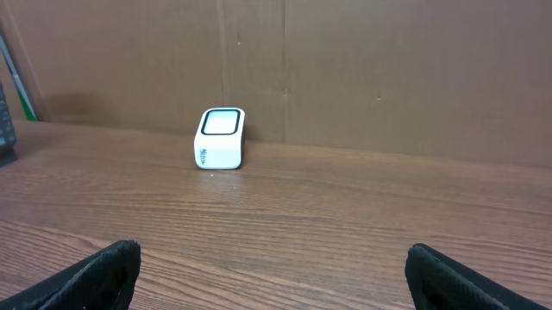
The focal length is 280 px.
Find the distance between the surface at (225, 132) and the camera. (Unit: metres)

It's roughly 0.54 m from the lens.

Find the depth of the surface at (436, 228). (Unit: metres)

The depth is 0.38 m.

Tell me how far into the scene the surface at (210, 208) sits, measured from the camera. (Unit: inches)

17 in or so.

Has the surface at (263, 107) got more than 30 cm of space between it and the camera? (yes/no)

yes

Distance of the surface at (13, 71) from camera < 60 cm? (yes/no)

no

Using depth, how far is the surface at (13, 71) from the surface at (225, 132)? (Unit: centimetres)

Around 77 cm, point to point.

